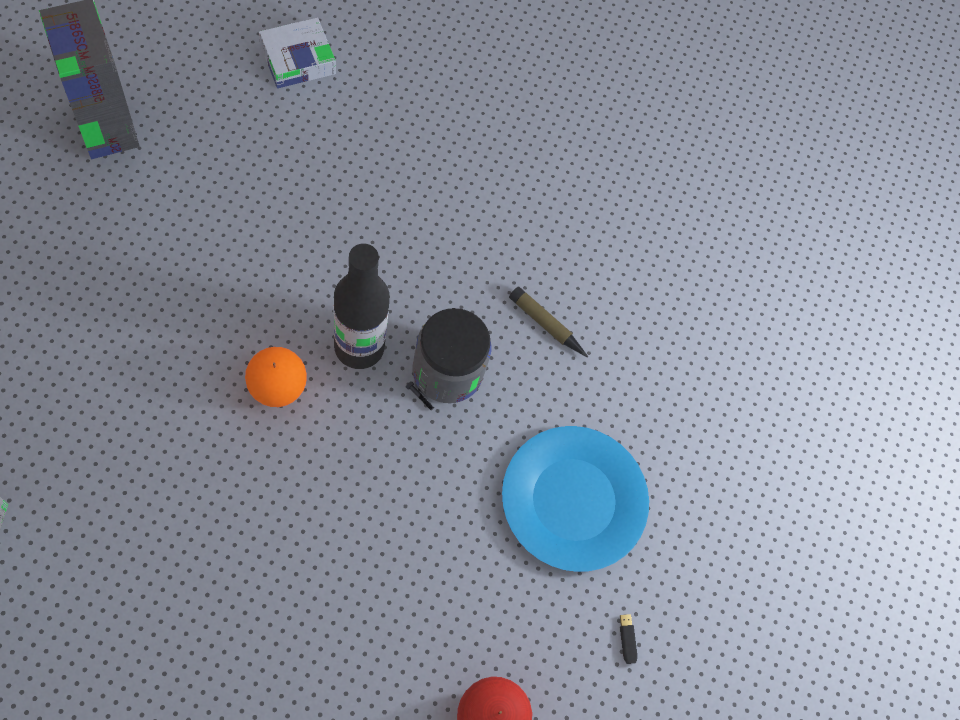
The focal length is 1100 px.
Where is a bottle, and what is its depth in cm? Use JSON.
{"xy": [361, 310], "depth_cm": 115.8}
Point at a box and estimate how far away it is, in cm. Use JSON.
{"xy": [89, 77], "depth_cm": 122.2}
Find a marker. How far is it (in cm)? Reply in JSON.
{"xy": [545, 320], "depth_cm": 133.1}
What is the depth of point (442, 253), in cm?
136.8
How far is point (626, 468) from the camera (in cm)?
127.8
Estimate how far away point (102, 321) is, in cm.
128.1
